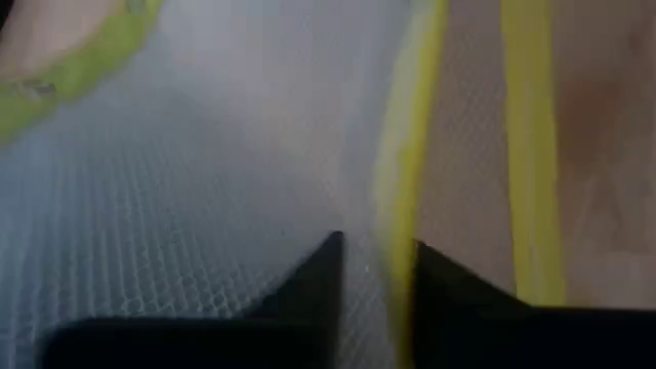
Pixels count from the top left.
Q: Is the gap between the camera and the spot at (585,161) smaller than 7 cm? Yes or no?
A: No.
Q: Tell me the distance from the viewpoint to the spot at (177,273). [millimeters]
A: Its depth is about 155 mm.
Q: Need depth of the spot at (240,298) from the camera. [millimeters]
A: Somewhere near 147 mm.
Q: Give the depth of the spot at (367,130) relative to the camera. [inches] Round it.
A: Estimated at 6 in.
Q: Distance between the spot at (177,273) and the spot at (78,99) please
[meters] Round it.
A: It's about 0.15 m.
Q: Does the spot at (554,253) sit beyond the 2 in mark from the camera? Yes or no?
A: Yes.
